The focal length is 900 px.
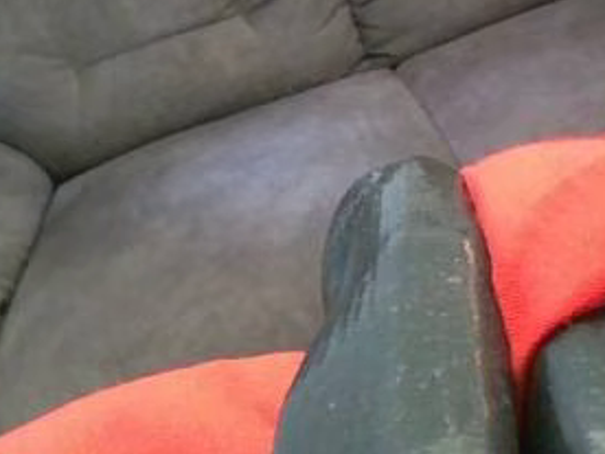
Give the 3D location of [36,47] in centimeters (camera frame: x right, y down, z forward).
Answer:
(-31.0, -21.3, 107.9)

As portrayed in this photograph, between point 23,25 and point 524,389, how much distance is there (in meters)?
1.097

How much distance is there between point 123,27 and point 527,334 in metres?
1.068

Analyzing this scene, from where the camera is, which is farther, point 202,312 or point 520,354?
point 202,312

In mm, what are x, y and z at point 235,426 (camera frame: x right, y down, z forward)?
(-7, 20, 96)

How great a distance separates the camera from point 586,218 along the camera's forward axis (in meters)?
0.065

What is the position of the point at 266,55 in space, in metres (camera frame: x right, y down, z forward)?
(-0.043, -0.209, 1.088)

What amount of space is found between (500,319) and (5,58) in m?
1.097

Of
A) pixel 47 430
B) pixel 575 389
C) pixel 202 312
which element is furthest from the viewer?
pixel 202 312

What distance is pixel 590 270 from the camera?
61 mm

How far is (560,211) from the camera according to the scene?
0.067 m

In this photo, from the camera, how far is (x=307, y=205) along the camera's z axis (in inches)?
33.31

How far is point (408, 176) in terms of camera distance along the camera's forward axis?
79 mm

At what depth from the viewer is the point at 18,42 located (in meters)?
1.077

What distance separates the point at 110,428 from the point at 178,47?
1.020 metres

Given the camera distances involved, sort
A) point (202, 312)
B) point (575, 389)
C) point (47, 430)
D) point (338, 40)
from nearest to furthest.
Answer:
1. point (575, 389)
2. point (47, 430)
3. point (202, 312)
4. point (338, 40)

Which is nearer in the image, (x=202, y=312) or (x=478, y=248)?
(x=478, y=248)

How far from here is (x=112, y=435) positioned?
0.324 feet

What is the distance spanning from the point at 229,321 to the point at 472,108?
32.9 cm

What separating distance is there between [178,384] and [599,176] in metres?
0.055

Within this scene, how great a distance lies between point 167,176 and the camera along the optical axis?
98.7 centimetres

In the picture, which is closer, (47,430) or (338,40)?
(47,430)

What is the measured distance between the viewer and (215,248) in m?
0.844
